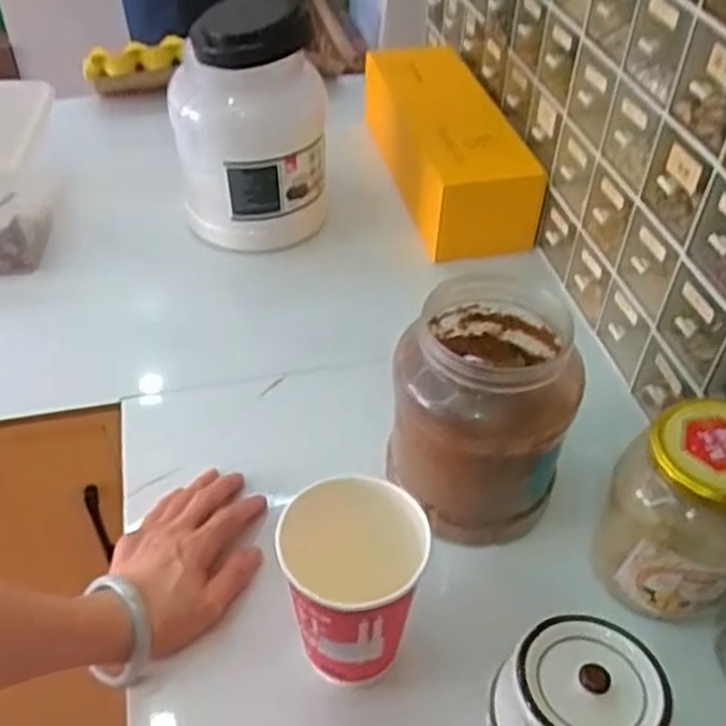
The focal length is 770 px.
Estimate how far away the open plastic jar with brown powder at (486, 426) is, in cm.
58.4
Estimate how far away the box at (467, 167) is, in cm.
92.6
